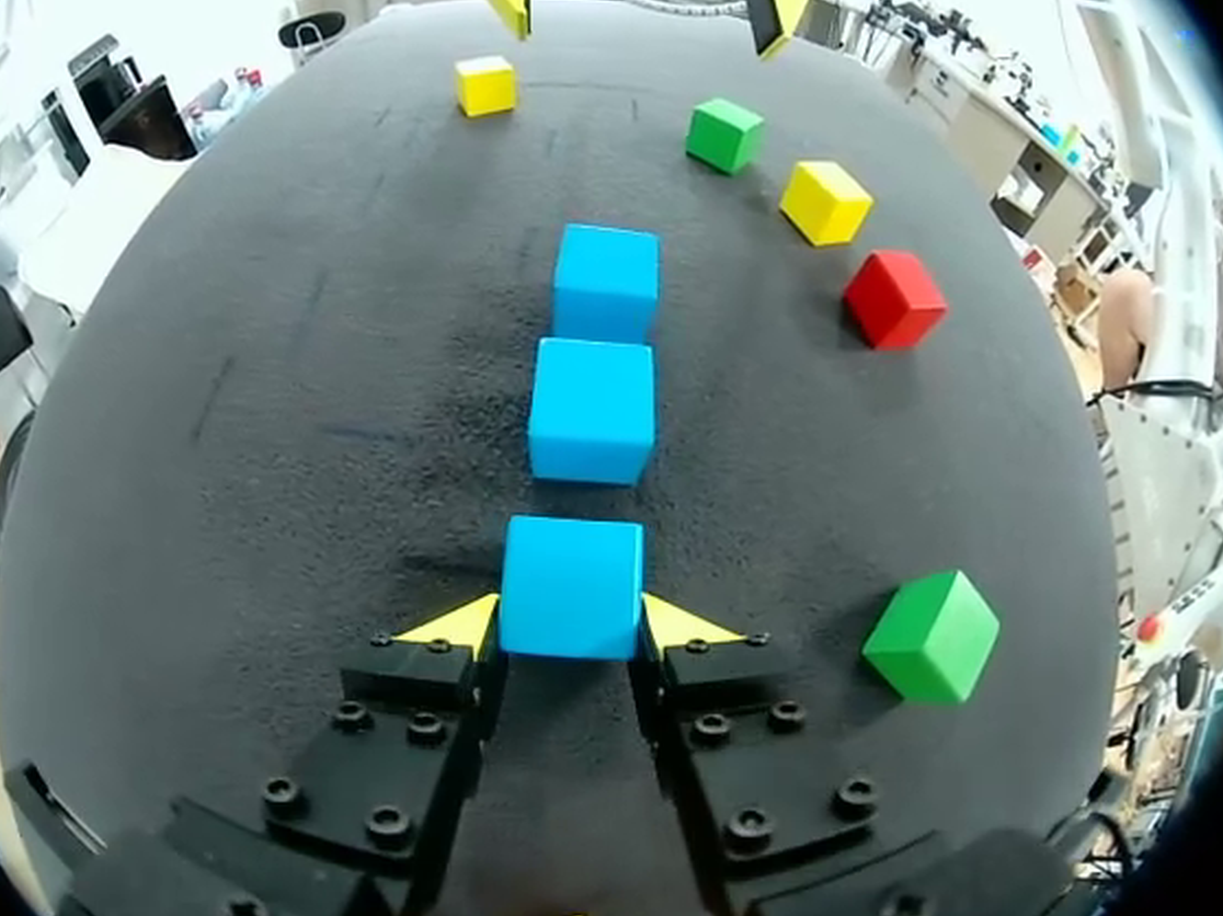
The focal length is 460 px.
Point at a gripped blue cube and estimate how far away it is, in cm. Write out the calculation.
Location: (573, 570)
Edge pixels: (502, 584), (640, 593)
Size in pixels = √((640 - 502)² + (593 - 584)²) = 138 px
Actual size ≈ 2.9 cm
Distance from the camera = focal length × actual size / size in pixels = 460 × 2.9 / 138 = 9.7 cm
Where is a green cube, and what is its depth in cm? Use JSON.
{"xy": [724, 136], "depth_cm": 19.4}
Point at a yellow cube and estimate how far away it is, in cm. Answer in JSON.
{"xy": [825, 202], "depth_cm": 17.0}
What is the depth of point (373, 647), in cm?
7.6
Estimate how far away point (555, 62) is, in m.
0.280
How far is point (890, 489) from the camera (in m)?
0.138
